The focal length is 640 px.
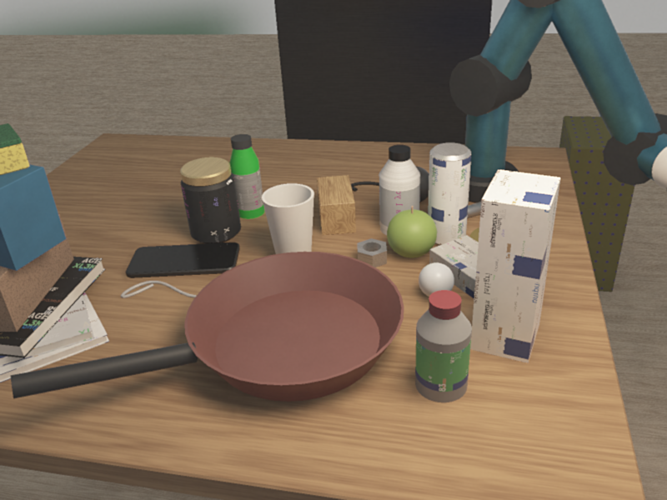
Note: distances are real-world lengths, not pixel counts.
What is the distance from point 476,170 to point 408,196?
0.163 m

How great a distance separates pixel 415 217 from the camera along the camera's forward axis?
0.840 m

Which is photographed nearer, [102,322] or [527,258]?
[527,258]

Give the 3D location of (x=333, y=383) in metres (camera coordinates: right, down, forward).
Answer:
(0.000, 0.131, 0.630)

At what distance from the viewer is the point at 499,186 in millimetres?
628

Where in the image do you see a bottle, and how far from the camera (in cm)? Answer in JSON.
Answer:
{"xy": [443, 349], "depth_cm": 60.3}

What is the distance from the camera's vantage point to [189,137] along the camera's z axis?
129.3cm

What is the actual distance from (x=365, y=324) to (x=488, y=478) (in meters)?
0.238

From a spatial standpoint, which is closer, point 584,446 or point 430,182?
point 584,446

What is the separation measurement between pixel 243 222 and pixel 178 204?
0.135m

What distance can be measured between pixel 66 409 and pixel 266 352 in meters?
0.212

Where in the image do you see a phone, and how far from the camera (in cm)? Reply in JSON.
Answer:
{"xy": [183, 260], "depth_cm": 87.9}

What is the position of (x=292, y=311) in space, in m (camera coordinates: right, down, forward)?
(-0.050, 0.074, 0.774)

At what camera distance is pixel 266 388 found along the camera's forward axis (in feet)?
2.039

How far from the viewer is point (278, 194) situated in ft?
2.848

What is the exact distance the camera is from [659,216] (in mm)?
2427

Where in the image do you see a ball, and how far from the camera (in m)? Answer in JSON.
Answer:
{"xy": [435, 278], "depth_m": 0.762}

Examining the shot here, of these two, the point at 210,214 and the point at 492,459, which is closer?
the point at 492,459

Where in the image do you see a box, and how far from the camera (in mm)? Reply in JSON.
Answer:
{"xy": [513, 262], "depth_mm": 627}

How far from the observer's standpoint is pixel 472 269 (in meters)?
0.785

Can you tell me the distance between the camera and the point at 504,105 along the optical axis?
932 mm
